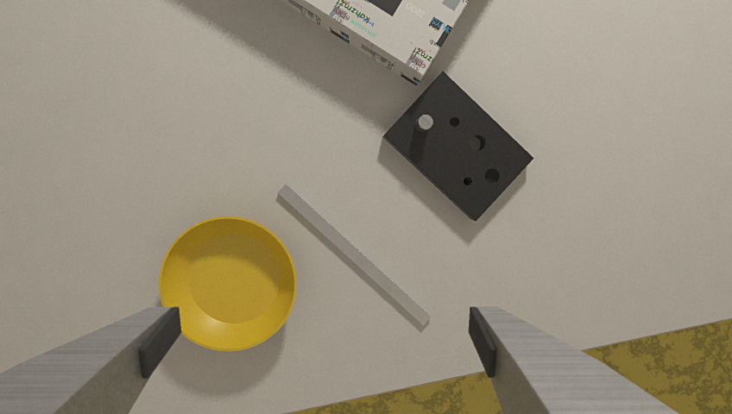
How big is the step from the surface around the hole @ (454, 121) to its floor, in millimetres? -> 4
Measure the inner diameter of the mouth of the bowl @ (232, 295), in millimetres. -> 88
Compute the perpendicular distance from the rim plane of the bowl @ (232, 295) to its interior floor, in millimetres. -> 18
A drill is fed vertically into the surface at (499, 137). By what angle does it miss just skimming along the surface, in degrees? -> 90
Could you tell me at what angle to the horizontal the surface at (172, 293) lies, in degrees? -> 56
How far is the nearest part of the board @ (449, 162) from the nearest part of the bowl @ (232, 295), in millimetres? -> 101
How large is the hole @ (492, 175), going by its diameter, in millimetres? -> 11
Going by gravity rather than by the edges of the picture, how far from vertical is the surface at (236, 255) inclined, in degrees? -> 90
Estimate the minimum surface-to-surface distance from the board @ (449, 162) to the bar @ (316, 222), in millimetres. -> 72
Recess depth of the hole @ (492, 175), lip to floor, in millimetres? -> 5
